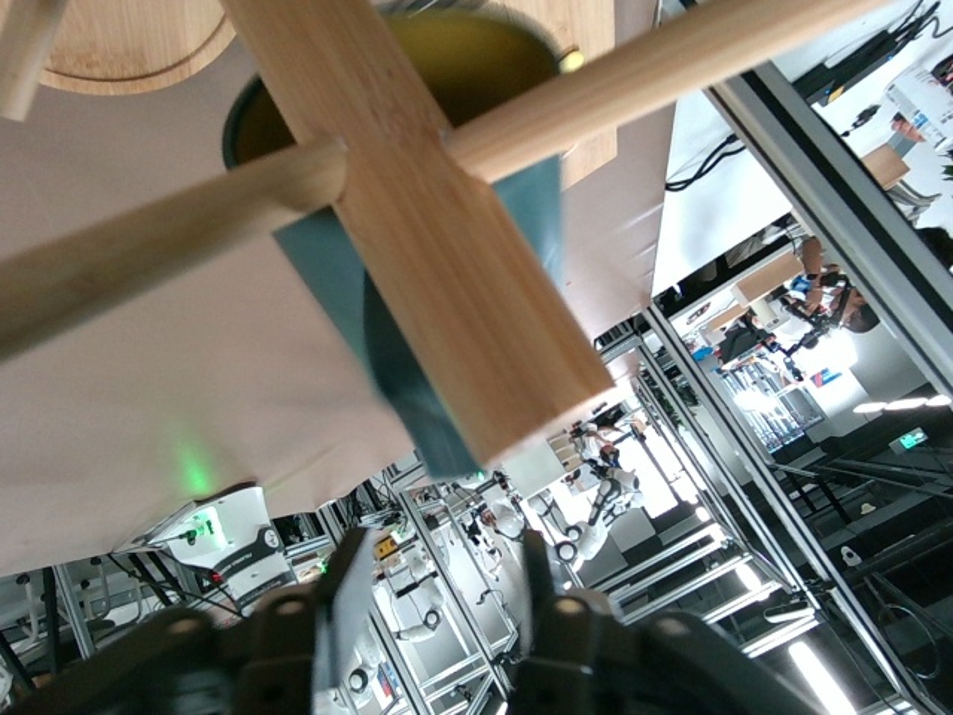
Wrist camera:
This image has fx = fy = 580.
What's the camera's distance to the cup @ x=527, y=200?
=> 9.5 cm
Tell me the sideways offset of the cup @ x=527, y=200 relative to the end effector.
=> right by 1.8 cm
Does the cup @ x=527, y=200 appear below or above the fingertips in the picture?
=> above
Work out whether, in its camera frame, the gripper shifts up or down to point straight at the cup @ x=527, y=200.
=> up
